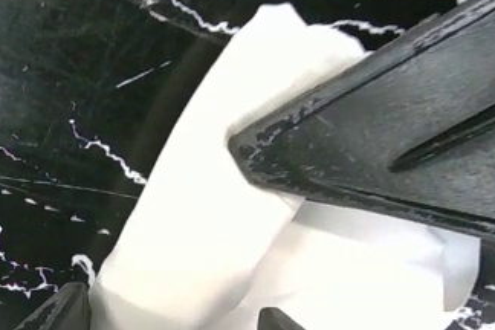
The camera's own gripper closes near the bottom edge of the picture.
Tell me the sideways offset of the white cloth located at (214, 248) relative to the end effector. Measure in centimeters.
right: 1.2
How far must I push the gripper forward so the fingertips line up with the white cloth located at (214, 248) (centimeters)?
1.4
